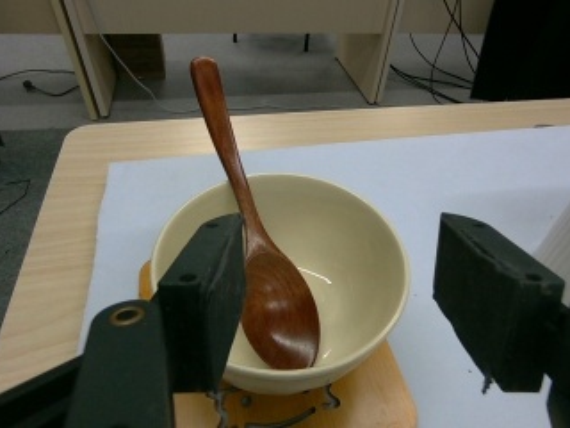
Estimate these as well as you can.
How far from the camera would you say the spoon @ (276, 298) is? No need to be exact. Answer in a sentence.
The range from the camera to the spoon @ (276, 298) is 20 cm.
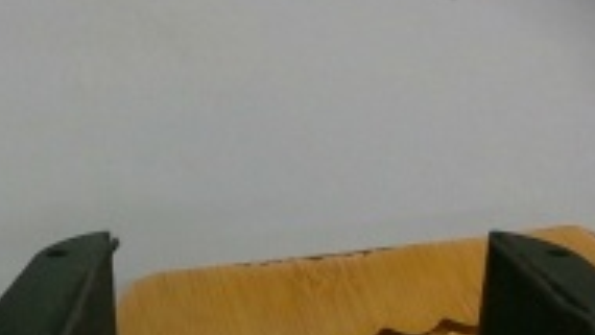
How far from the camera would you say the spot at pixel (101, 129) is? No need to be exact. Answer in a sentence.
The range from the camera to the spot at pixel (101, 129) is 20 cm.
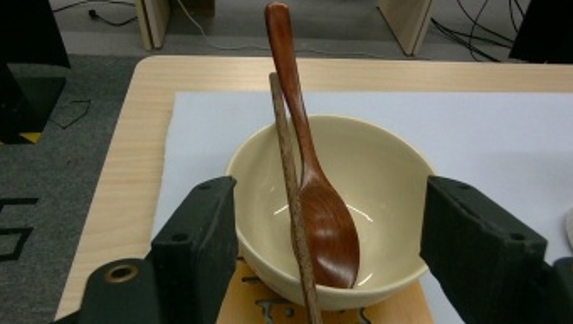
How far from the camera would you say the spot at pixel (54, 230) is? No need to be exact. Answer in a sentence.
The range from the camera to the spot at pixel (54, 230) is 98 cm.
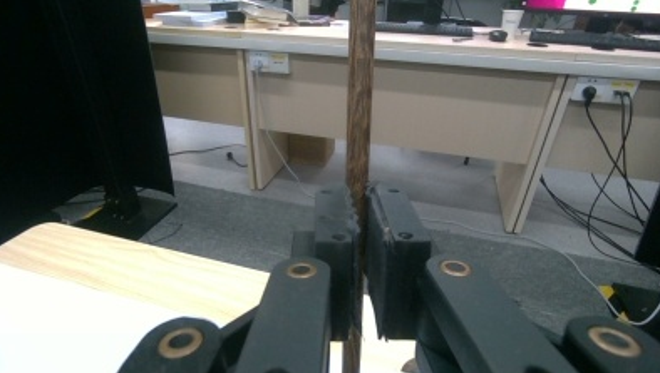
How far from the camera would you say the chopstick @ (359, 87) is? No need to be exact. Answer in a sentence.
The range from the camera to the chopstick @ (359, 87) is 9 cm.
